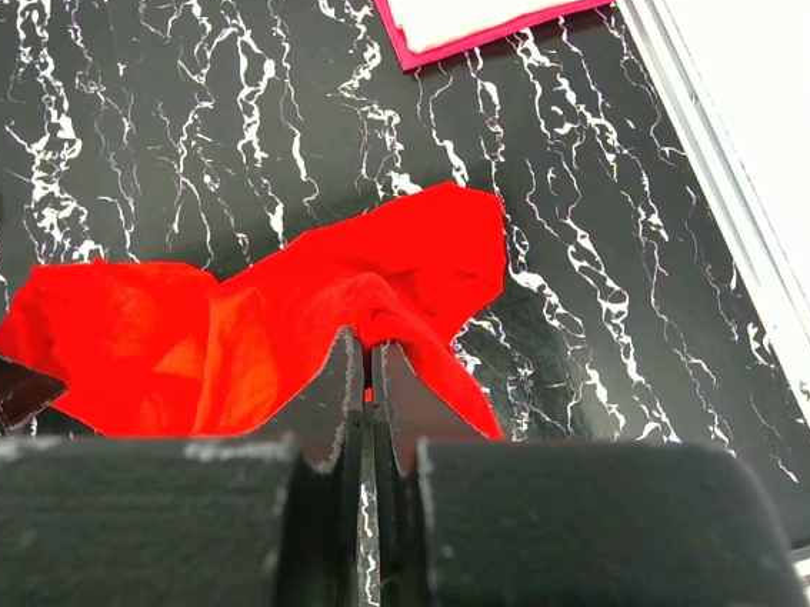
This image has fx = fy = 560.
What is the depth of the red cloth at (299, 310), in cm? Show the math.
True span: about 41.4 cm
Edges: (10, 310), (476, 310)
Span in the image = 476 - 10 = 466 px
Distance = focal length * true span / span in the image = 560 * 41.4 / 466 = 49.8 cm
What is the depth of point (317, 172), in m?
0.54
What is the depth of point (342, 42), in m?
0.57
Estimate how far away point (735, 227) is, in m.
0.50
